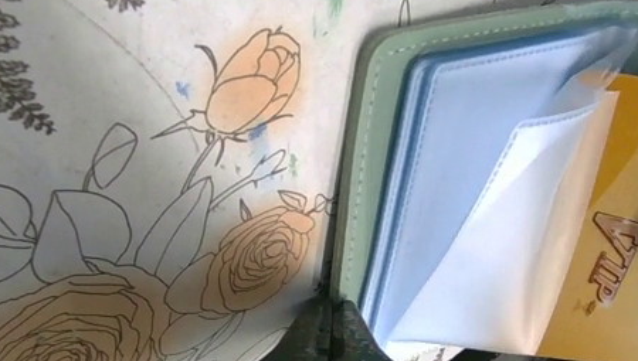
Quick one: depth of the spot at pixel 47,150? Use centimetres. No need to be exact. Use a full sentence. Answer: The camera sees the spot at pixel 47,150 at a depth of 8 cm.
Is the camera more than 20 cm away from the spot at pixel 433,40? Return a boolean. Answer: false
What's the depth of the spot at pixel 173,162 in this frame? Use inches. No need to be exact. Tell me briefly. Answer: The depth of the spot at pixel 173,162 is 4 in.
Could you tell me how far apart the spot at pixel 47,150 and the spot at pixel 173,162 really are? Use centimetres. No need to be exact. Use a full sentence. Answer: As the crow flies, the spot at pixel 47,150 to the spot at pixel 173,162 is 2 cm.
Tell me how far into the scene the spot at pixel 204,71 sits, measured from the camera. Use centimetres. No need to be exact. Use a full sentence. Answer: The estimated depth of the spot at pixel 204,71 from the camera is 9 cm.
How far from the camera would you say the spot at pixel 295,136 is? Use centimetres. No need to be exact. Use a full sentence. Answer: The spot at pixel 295,136 lies at roughly 11 cm from the camera.
